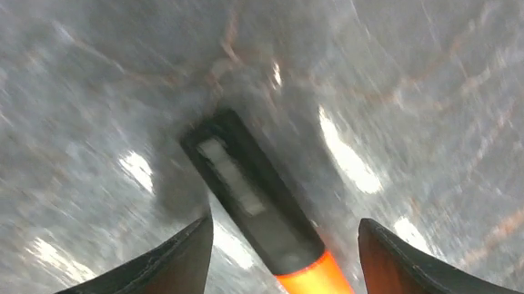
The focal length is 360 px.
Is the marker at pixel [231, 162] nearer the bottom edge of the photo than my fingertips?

No.

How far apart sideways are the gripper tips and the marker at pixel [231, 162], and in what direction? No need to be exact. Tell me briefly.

19 mm left, more or less.

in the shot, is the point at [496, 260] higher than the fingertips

No.

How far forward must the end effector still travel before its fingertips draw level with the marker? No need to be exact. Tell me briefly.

Roughly 7 mm.

